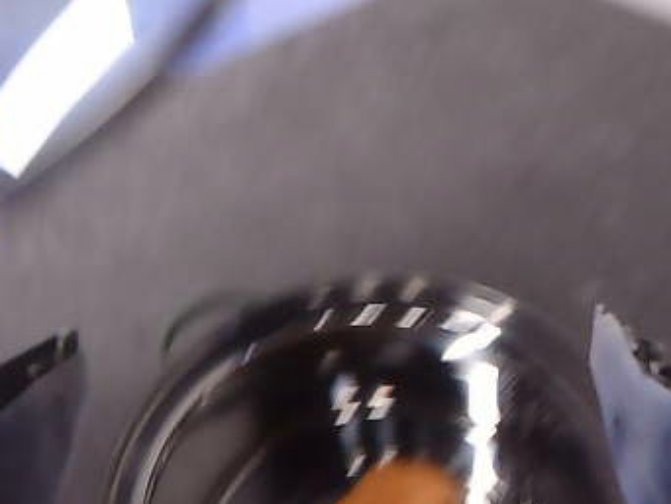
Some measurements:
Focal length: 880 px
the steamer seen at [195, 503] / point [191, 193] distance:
34 centimeters.
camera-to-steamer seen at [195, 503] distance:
46 centimeters.
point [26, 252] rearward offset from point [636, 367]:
60 centimeters.
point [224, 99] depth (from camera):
84 centimeters.
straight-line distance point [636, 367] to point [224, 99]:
76 centimeters.
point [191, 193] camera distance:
74 centimeters.
